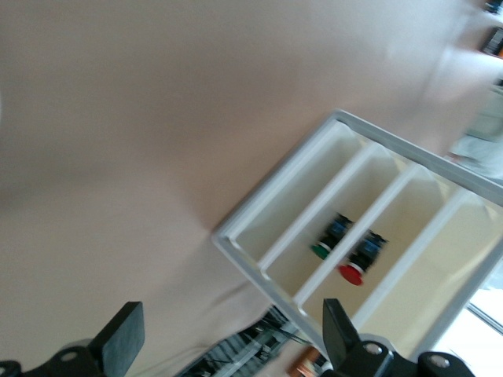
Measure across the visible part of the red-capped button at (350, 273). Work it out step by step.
True size ≈ 3.8 cm
Edge pixels: (340, 266), (362, 282)
Apparent size = √((362 - 340)² + (282 - 266)²) = 27 px
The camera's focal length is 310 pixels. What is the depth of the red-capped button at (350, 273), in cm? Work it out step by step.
Depth = focal length × true size / apparent size = 310 × 3.8 / 27 = 43.6 cm
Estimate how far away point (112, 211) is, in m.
0.311
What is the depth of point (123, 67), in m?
0.240
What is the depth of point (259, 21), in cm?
30.1
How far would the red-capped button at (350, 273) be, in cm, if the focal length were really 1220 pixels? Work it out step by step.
Depth = focal length × true size / apparent size = 1220 × 3.8 / 27 = 171.7 cm
